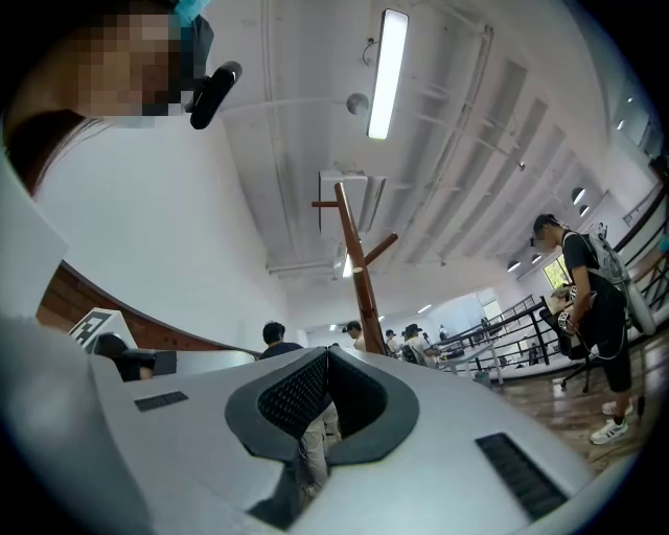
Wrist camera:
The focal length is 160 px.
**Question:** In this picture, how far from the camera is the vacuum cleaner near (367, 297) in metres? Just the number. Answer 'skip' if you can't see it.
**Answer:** skip

**Question:** Need the closer of the surface at (284, 214) and the surface at (456, 217) to the camera.
**Answer:** surface at (284, 214)

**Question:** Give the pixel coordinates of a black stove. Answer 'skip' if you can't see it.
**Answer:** skip

